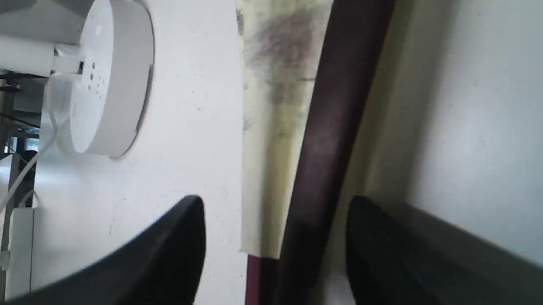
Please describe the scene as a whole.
Two dark, out-of-focus gripper fingers extend from the bottom of the view towards a pale surface. A long dark strip runs alongside a cream strip that has darker smudges on it. A white, rounded object with a cylindrical attachment is visible at the upper left, near a pale cable.
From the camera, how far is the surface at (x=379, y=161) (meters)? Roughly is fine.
roughly 0.12m
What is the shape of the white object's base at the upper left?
Round, like a thick disc
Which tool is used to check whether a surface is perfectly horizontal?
A spirit level
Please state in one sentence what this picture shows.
The picture shows a close view of a pale surface bearing a cream strip and a long dark strip, with two blurred dark gripper fingers in the foreground.
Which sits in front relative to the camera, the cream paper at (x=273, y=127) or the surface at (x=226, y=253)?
the cream paper at (x=273, y=127)
